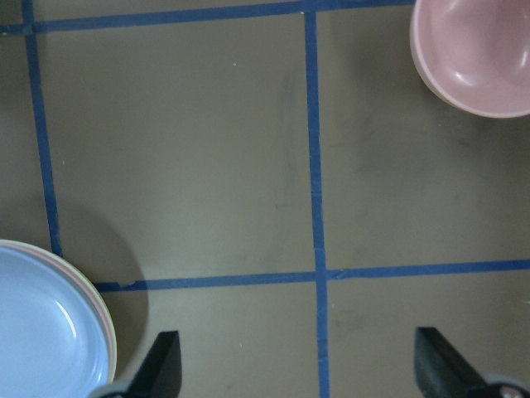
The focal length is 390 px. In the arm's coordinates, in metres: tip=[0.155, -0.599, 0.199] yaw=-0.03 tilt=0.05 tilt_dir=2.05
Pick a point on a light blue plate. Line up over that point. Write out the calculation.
Light blue plate: pixel (54, 350)
Where the gripper would land: (285, 246)
Gap right in the image: about -0.223 m
Gap up in the image: about -0.098 m
Image right, in the arm's axes = (cos(yaw), sin(yaw)) = (cos(-0.03), sin(-0.03)) = (1.000, -0.030)
Image up, in the arm's axes = (-sin(yaw), cos(yaw)) = (0.030, 1.000)
Move = gap right * image right + gap up * image up = -0.223 * (1.000, -0.030) + (-0.098) * (0.030, 1.000) = (-0.226, -0.091) m
Goal = tip + move = (0.155, -0.599) + (-0.226, -0.091) = (-0.071, -0.690) m
Length of the move = sqrt((-0.226)^2 + (-0.091)^2) = 0.244 m
Lined up already (within 0.02 m)? 0.244 >= 0.02, so no
